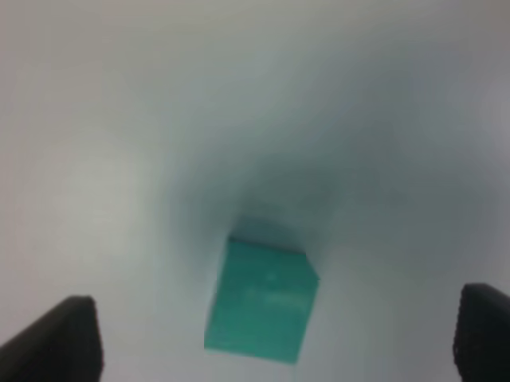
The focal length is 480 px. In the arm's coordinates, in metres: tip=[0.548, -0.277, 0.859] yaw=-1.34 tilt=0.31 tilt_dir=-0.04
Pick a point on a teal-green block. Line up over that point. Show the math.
Teal-green block: at (263, 305)
Spot straight below the gripper: (241, 233)
Offset right in the picture: about 0.005 m
Offset up in the picture: about -0.025 m
Picture right, in the arm's axes = (cos(yaw), sin(yaw)) = (cos(-1.34), sin(-1.34)) = (0.229, -0.973)
Picture up, in the arm's axes = (-sin(yaw), cos(yaw)) = (0.973, 0.229)
Move = offset right * picture right + offset up * picture up = 0.005 * (0.229, -0.973) + (-0.025) * (0.973, 0.229) = (-0.023, -0.011) m
Target = tip + move = (0.548, -0.277) + (-0.023, -0.011) = (0.525, -0.288) m
Distance to move = sqrt((-0.023)^2 + (-0.011)^2) = 0.025 m
Lined up already (within 0.02 m)? 0.025 >= 0.02, so no
